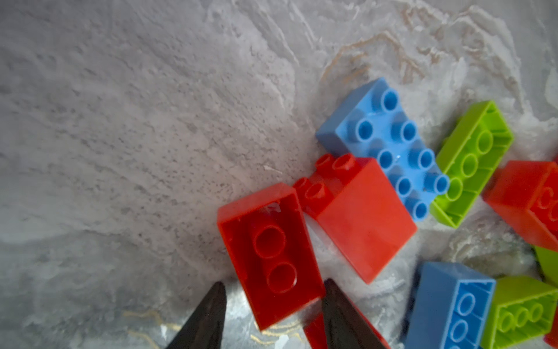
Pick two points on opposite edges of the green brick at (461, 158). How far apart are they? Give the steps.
Physical span: about 3.5 cm
Endpoints: (442, 146), (490, 176)
Span in the image = sqrt((490 - 442)^2 + (176 - 146)^2) = 57 px
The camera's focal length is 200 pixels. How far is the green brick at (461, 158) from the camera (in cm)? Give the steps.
Distance = focal length * physical span / span in the image = 200 * 3.5 / 57 = 12.3 cm
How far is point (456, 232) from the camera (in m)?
0.136
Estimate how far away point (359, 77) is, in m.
0.102
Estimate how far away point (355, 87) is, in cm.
10.2
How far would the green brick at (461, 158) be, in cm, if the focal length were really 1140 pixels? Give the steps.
Distance = focal length * physical span / span in the image = 1140 * 3.5 / 57 = 70.0 cm
